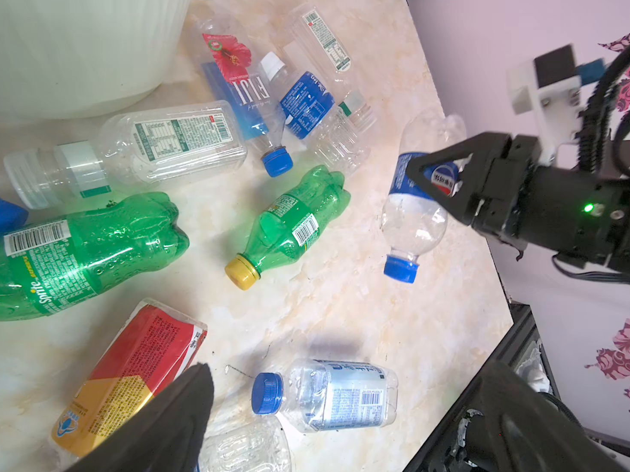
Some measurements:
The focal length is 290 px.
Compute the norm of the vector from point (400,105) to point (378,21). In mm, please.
151 millimeters
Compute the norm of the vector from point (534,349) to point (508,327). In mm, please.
96 millimeters
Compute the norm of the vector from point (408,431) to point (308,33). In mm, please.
512 millimeters
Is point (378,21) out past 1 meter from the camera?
Nope
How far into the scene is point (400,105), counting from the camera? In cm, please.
49 centimeters
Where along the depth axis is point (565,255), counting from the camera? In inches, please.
7 inches
